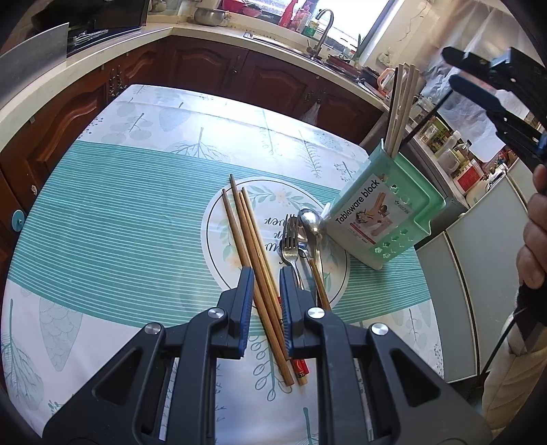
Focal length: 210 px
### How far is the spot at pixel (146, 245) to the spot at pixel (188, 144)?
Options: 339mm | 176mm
176mm

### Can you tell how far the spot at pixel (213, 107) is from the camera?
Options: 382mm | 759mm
382mm

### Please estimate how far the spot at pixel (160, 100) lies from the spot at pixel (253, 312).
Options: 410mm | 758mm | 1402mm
410mm

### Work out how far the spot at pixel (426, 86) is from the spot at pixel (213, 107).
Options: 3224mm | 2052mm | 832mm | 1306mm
1306mm

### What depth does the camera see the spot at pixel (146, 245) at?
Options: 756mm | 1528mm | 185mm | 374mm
185mm

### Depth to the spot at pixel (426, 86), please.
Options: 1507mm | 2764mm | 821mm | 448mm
821mm

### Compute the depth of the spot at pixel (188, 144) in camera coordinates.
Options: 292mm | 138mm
292mm

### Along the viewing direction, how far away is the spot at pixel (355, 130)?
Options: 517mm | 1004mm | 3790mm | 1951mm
1004mm

